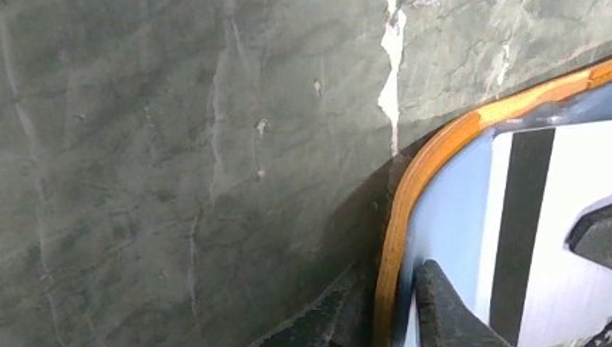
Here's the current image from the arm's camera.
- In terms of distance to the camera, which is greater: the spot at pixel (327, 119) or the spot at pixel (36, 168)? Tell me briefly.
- Farther: the spot at pixel (327, 119)
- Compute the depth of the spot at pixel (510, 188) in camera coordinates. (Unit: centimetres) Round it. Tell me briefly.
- Approximately 16 cm.
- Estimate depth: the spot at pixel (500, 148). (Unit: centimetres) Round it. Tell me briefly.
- Somewhere near 16 cm.
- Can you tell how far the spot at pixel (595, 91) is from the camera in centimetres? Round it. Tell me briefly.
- 17 cm.
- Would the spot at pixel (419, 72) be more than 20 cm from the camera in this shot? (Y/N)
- N
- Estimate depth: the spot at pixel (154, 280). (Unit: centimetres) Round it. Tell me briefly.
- Depth: 12 cm.
